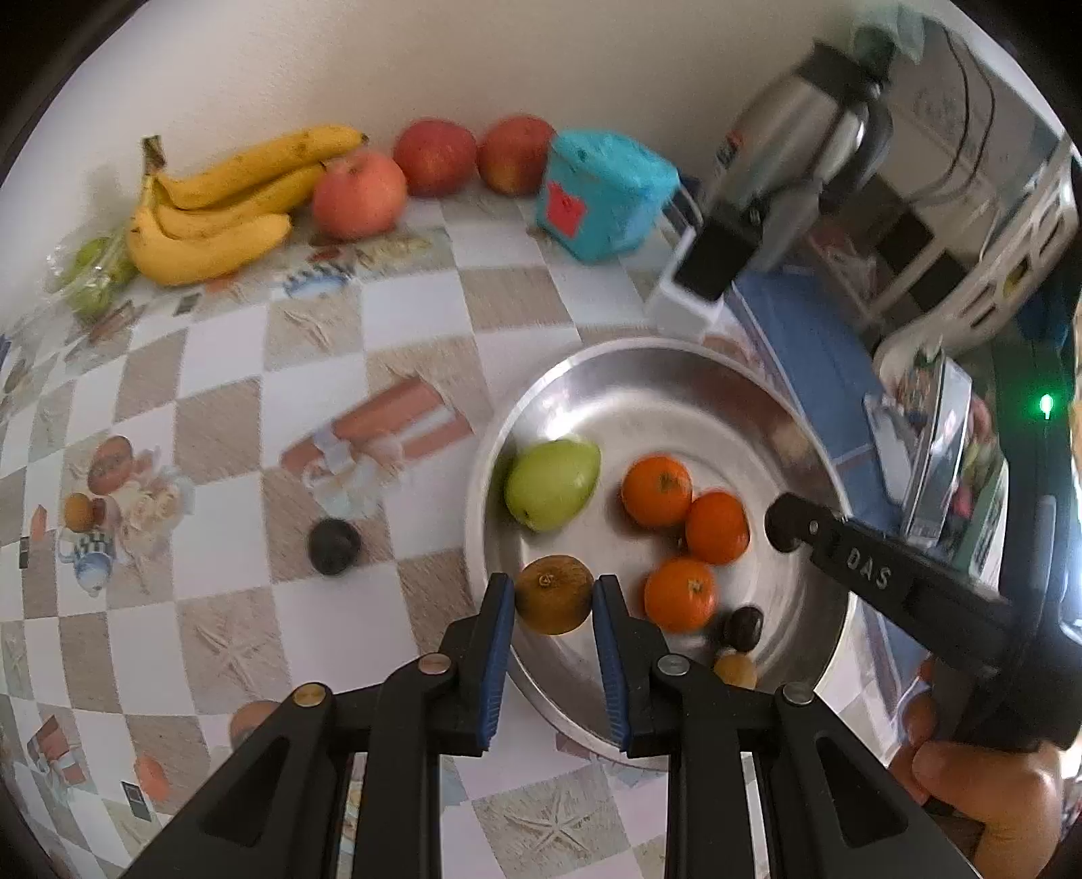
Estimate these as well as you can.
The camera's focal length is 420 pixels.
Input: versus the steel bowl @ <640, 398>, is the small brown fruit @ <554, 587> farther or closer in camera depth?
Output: closer
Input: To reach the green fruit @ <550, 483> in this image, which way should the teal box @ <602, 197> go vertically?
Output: down
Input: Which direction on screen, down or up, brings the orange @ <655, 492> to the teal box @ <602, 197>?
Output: up
